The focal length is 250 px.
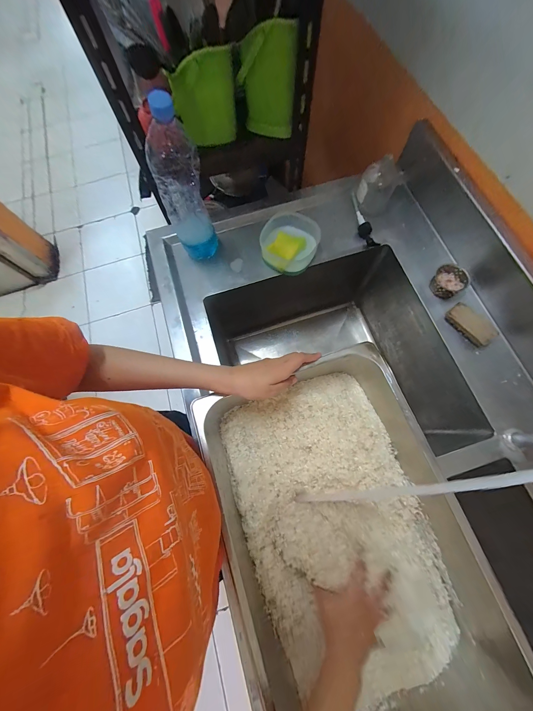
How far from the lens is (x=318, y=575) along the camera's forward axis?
40.1cm

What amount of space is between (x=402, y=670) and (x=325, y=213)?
0.903 meters

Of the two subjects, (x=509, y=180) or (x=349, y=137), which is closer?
(x=509, y=180)

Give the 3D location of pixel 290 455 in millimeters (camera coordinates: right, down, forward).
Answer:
(42, 171, 433)

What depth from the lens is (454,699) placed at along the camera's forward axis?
0.366 meters

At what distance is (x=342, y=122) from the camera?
27.94 inches

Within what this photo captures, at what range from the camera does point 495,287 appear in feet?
1.876

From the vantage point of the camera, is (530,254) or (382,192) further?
(382,192)

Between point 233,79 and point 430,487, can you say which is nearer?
point 430,487

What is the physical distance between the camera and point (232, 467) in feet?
1.485

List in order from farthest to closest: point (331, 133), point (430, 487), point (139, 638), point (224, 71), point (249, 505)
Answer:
point (331, 133) > point (224, 71) > point (249, 505) > point (430, 487) > point (139, 638)

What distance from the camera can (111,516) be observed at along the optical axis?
0.615 feet

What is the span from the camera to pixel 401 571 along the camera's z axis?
1.355ft

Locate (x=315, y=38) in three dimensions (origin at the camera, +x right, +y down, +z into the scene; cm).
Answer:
(8.7, -56.5, 45.2)

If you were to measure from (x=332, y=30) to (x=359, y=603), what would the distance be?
3.258 ft

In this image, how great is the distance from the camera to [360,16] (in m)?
0.485

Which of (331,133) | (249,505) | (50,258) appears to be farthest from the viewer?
(50,258)

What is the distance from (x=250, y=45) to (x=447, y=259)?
0.593 metres

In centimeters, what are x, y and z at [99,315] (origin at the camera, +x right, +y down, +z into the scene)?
(-99.2, -23.8, 150.4)

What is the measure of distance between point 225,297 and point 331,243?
1.004 ft

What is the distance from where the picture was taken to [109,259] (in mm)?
1629

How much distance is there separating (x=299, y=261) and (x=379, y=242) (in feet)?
0.724

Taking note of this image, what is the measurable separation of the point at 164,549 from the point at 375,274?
0.769 meters
